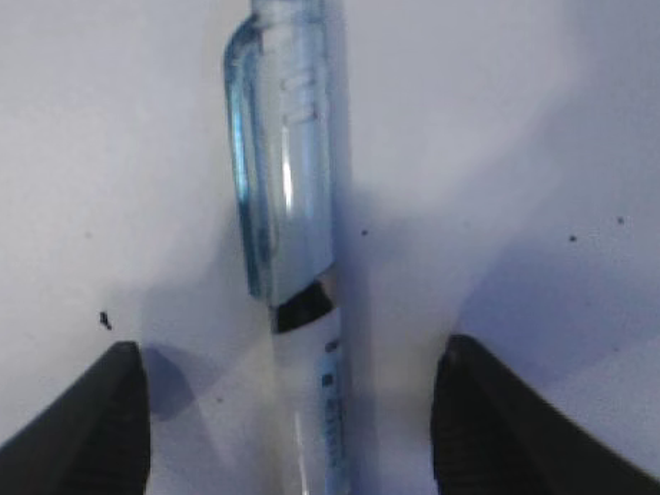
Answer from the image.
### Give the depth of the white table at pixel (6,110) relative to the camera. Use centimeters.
11

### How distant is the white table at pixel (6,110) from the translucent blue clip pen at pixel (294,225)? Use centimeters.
5

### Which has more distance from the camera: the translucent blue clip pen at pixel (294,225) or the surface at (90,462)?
translucent blue clip pen at pixel (294,225)

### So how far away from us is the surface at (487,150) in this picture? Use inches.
4

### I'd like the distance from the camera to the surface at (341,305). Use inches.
5

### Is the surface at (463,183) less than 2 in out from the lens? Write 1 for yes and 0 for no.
0

